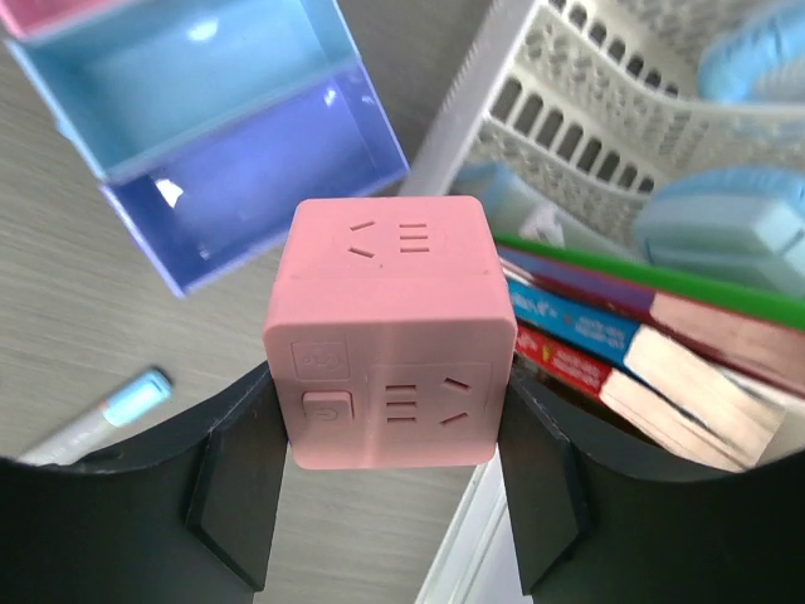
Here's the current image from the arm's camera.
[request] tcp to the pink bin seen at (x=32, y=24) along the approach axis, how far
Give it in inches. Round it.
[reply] About 7 inches
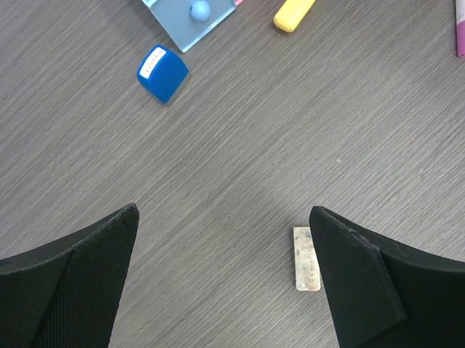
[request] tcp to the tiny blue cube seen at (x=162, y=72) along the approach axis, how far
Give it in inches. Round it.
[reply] About 6 inches
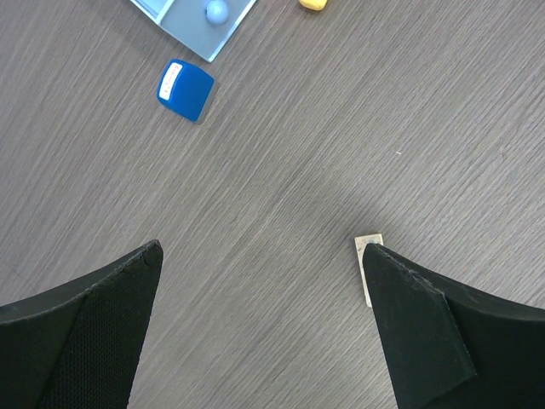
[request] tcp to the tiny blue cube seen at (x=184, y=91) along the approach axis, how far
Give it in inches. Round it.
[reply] About 6 inches
